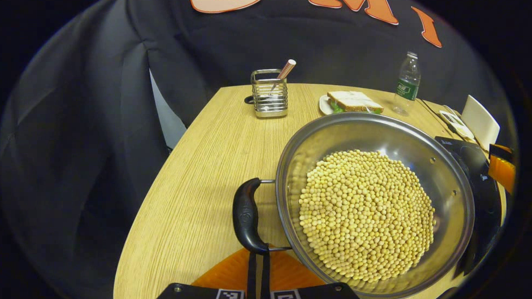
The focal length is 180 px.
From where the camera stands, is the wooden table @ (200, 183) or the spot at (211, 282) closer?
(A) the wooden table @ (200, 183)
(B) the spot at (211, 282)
(B) the spot at (211, 282)
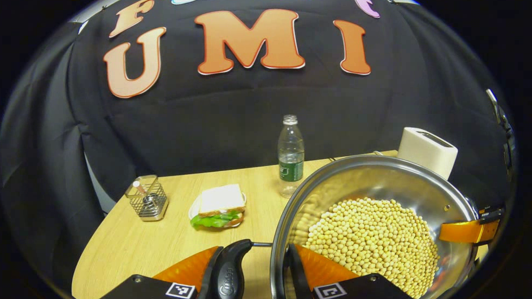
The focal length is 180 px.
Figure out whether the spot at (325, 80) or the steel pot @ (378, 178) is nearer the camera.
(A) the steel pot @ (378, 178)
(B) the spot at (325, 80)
(A) the steel pot @ (378, 178)
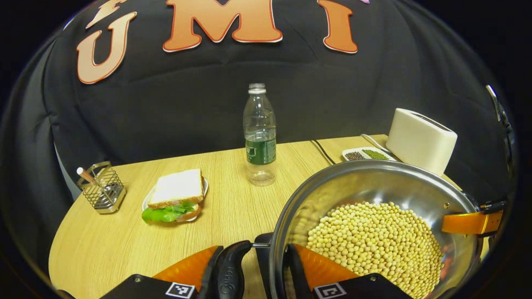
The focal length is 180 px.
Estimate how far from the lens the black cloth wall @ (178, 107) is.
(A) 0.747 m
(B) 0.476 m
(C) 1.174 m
(B) 0.476 m
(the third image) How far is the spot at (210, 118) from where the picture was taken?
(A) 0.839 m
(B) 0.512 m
(B) 0.512 m
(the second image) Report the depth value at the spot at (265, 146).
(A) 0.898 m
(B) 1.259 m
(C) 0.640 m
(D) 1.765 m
(C) 0.640 m
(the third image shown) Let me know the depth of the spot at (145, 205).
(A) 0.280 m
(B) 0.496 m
(A) 0.280 m
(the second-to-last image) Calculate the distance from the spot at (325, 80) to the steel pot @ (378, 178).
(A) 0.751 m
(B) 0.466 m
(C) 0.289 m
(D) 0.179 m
(B) 0.466 m
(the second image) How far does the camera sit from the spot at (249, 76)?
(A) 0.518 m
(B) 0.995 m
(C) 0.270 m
(A) 0.518 m
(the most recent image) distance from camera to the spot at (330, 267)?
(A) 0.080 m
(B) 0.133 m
(A) 0.080 m
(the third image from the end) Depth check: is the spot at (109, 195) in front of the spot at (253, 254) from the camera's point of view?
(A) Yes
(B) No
(B) No
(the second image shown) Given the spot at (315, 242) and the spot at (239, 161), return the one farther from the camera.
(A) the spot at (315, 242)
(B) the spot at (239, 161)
(B) the spot at (239, 161)
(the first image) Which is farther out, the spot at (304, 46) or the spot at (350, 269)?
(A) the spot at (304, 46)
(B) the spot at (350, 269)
(A) the spot at (304, 46)
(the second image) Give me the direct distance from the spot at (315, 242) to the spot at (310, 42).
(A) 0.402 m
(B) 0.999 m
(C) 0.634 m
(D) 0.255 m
(C) 0.634 m
